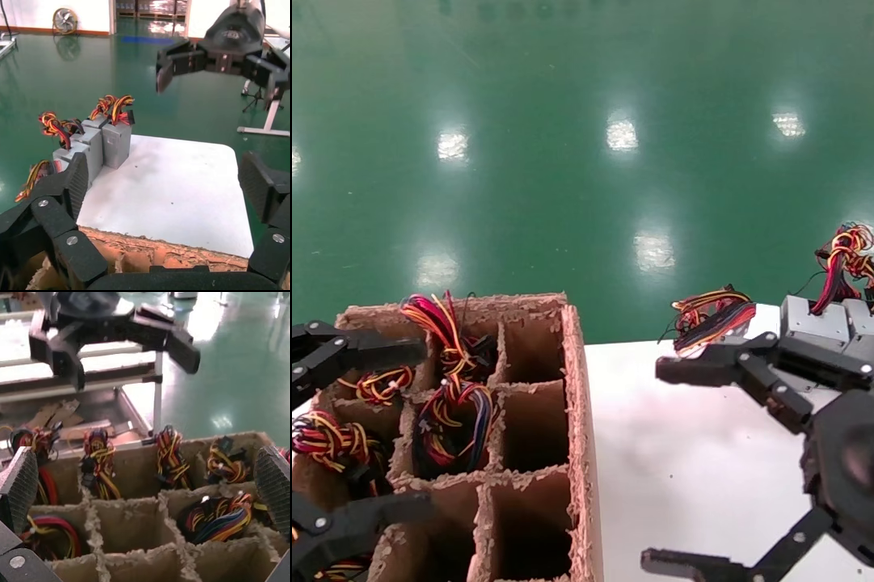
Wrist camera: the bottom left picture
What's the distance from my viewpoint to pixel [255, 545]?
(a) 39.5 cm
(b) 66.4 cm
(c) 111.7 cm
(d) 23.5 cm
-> (a)
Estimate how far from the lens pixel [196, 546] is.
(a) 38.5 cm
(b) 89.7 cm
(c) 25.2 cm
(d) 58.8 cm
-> (a)
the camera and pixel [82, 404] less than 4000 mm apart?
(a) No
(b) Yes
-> (b)
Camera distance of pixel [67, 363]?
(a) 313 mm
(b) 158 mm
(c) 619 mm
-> (a)
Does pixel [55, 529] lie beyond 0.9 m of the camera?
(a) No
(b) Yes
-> (a)
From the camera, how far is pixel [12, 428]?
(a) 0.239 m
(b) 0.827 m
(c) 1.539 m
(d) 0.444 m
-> (c)
